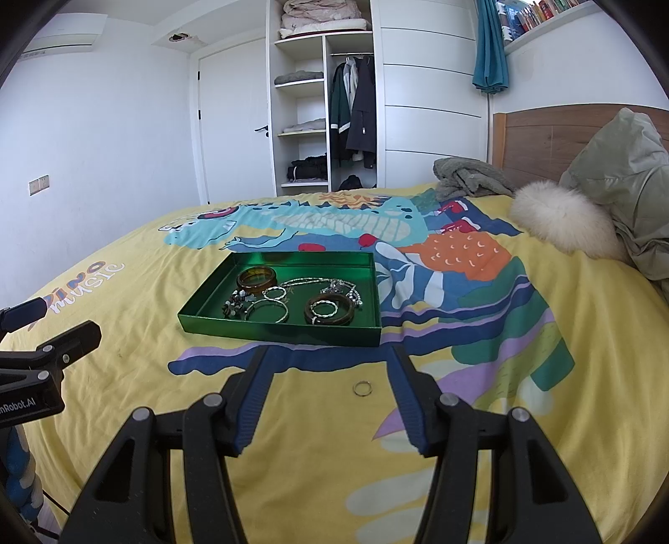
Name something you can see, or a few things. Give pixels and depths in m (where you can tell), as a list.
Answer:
- dark bangle (329, 311)
- small silver ring (362, 388)
- chain (335, 287)
- amber bangle (256, 279)
- green tray (201, 323): 0.340 m

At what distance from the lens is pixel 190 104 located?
1.895m

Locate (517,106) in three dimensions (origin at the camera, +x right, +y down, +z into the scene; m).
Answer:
(0.968, -0.909, 0.827)

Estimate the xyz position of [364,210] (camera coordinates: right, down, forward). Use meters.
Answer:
(0.116, -0.248, 0.864)

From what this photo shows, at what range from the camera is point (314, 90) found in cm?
152.9

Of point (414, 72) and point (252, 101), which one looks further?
point (252, 101)

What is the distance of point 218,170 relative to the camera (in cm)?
224.8

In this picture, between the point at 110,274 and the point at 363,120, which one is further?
the point at 363,120

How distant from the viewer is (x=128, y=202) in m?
1.543

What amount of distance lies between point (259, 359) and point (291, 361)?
22.1cm

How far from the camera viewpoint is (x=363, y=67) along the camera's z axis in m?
1.248

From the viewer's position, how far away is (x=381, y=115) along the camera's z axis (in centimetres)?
132.2

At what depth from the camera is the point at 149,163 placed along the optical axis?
5.489ft

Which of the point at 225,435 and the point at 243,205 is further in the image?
the point at 243,205

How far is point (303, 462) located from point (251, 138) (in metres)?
2.473

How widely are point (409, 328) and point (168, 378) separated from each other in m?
0.339

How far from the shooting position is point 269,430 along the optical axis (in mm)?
224

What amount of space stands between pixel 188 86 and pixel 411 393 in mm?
3083
